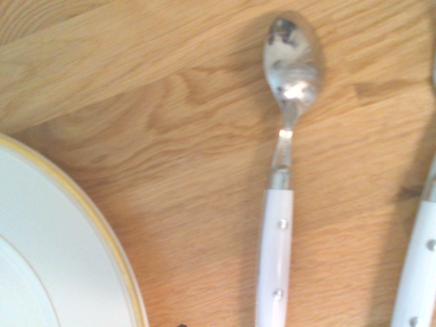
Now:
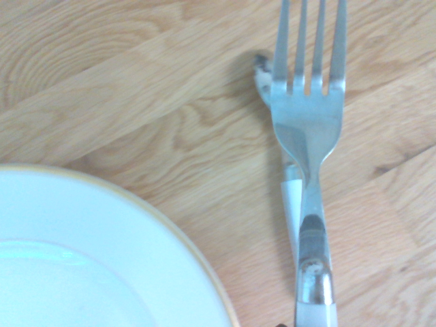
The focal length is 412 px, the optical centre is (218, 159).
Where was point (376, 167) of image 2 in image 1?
[402, 188]
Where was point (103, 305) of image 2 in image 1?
[31, 302]
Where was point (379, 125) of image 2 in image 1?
[420, 131]
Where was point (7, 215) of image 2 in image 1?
out of view
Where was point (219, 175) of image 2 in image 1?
[193, 168]
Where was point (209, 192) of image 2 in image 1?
[178, 188]
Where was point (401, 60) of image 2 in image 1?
out of view
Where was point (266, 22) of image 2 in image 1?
out of view
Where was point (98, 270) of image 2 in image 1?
[28, 261]
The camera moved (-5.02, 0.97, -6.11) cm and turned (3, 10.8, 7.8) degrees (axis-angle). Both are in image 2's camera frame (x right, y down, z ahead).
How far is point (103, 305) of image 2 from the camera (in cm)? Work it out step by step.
In image 1: (31, 302)
Lens distortion: small
Without the rotation = (31, 302) rotated by (-3, -10.8, -7.8) degrees = (-52, 377)
Parallax in x = -52 - 103 = -155 px
Pixels from centre = -52 - 218 = -270 px
Depth = (focal length · move right - pixels from centre · move ahead) / parallax = (412 · (-5.02) - (-270) · (-6.11)) / (-155) = (-2068.24 - 1649.7) / (-155) = -3717.94 / (-155) = 24.0 cm
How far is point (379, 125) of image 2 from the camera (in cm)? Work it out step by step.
In image 1: (420, 131)
Lens distortion: small
Without the rotation = (420, 131) rotated by (-3, -10.8, -7.8) degrees = (327, 134)
Parallax in x = 327 - 379 = -52 px
Pixels from centre = 327 - 218 = 109 px
Depth = (focal length · move right - pixels from centre · move ahead) / parallax = (412 · (-5.02) - 109 · (-6.11)) / (-52) = (-2068.24 - (-665.99)) / (-52) = -1402.25 / (-52) = 27.0 cm
